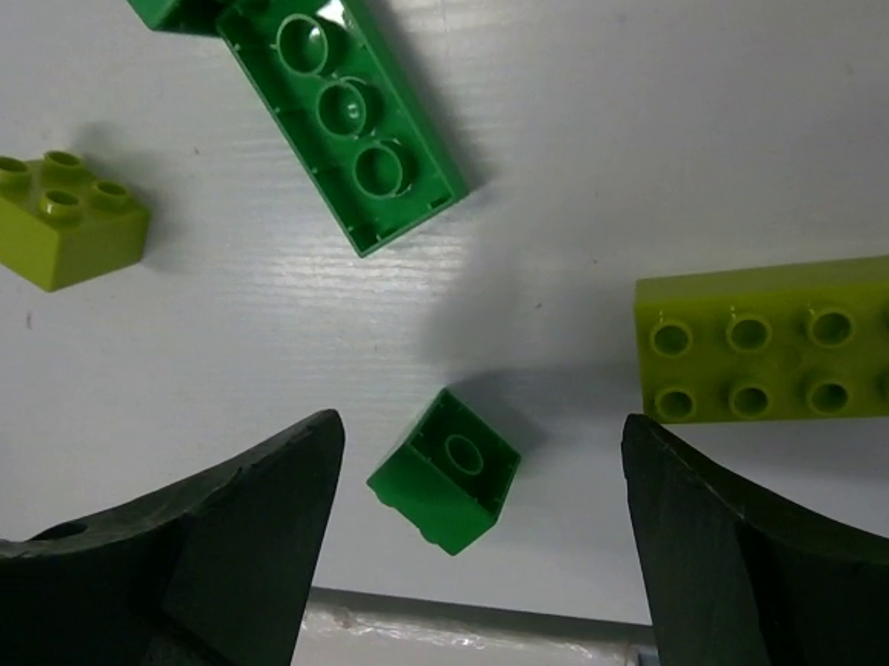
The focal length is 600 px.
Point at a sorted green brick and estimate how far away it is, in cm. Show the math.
Position in the image: (447, 478)
Edge pixels: (414, 522), (491, 429)
Size in the image = √((491 − 414)² + (522 − 429)²) = 121 px
Actual size ≈ 3.4 cm
Distance from the camera = focal length × actual size ÷ size in the image = 600 × 3.4 ÷ 121 = 16.9 cm
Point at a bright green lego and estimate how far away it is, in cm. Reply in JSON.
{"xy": [845, 337], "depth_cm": 12.4}
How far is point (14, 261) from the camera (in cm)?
15.7
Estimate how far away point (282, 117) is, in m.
0.14
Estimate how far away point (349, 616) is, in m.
0.22
